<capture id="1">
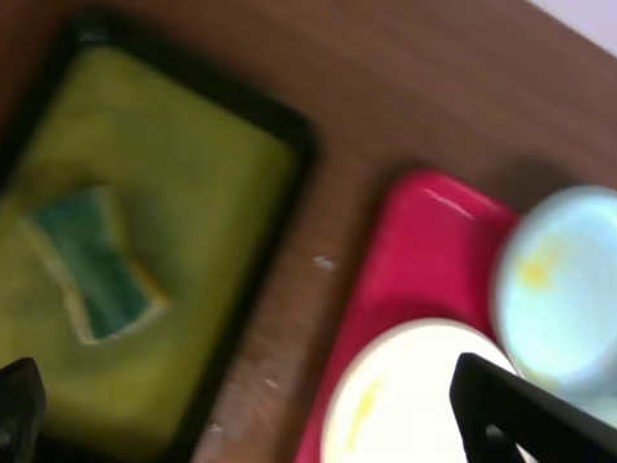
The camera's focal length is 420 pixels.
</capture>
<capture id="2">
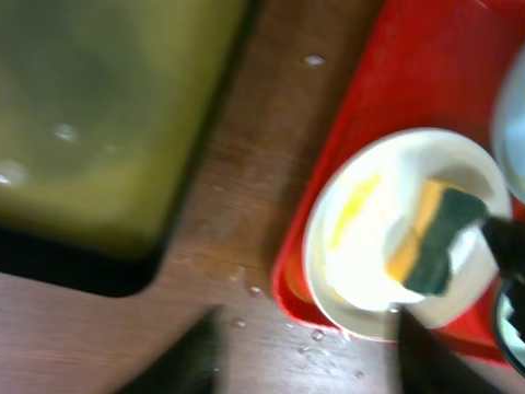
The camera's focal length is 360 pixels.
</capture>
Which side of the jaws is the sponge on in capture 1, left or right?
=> left
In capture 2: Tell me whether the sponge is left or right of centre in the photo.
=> right
